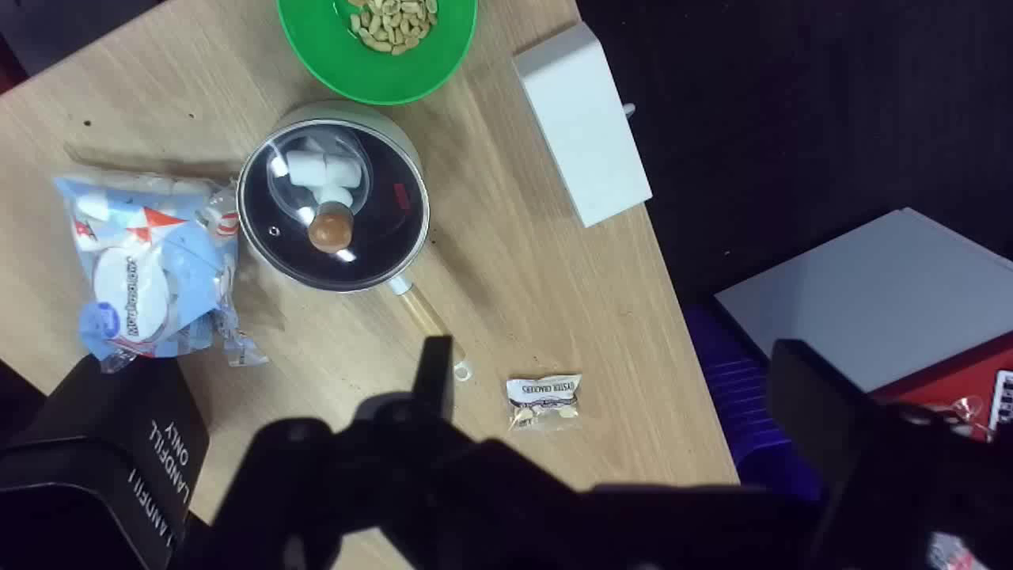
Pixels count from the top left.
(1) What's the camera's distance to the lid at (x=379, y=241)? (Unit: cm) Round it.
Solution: 54
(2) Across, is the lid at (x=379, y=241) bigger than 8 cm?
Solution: yes
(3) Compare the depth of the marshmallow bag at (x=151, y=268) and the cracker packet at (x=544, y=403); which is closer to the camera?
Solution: marshmallow bag
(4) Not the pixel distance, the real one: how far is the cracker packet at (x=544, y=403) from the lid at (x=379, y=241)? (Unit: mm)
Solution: 358
